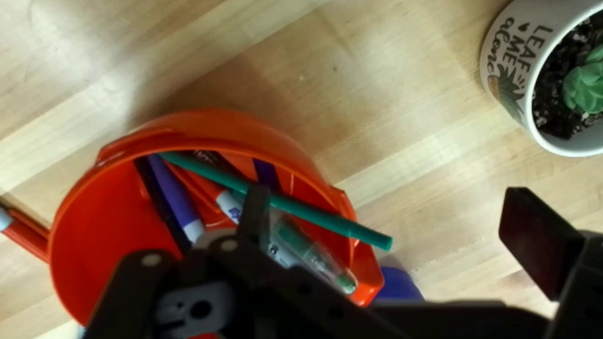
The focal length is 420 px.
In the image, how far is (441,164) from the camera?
28.1cm

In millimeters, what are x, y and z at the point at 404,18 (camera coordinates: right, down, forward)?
(56, -82, 227)

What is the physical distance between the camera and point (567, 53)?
0.202 metres

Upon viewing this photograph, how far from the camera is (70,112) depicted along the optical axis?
23.8cm

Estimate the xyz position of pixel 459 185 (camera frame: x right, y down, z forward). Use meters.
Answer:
(0.109, 0.011, 0.292)

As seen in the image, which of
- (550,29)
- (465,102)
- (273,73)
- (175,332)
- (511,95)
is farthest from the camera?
(465,102)

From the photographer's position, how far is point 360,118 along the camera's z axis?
0.843ft

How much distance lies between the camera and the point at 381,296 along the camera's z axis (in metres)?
0.302

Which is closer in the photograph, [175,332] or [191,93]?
[175,332]

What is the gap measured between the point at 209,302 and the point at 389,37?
0.175 metres

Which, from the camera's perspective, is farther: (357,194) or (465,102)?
(357,194)

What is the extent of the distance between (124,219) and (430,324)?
0.191 meters

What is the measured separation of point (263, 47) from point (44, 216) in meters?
0.177

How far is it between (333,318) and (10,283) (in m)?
0.303

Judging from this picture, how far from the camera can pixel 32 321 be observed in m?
0.321

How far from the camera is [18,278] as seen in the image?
0.297 m

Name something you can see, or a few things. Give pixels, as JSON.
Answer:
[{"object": "green pen", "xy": [314, 212]}]

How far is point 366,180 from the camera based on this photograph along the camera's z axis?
0.282 metres
